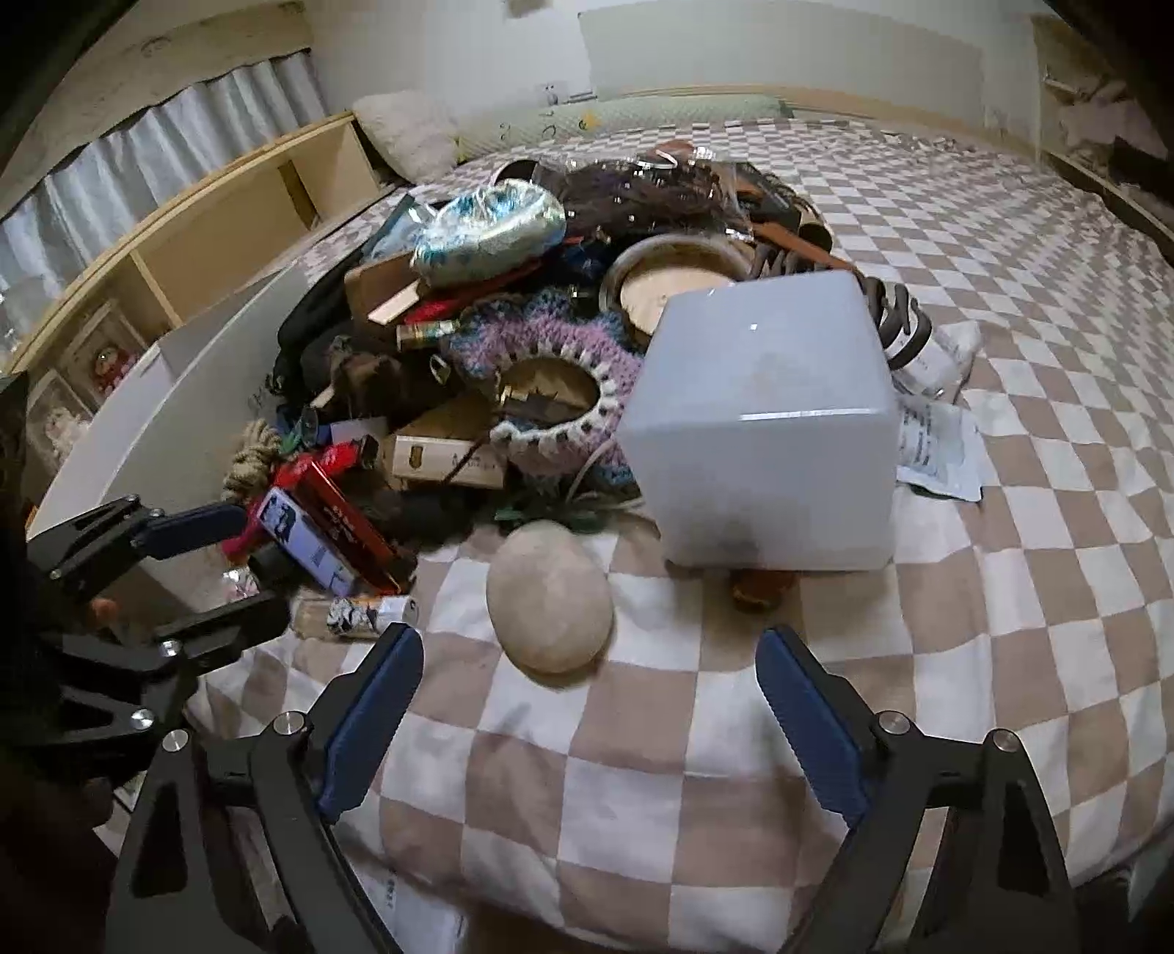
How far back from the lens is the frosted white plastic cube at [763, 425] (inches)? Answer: About 4.4 inches
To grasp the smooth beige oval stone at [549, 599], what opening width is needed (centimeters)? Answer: About 4.8 centimeters
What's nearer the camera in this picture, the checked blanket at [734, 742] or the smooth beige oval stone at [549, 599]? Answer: The checked blanket
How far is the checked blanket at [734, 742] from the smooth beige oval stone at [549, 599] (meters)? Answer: About 0.081 meters
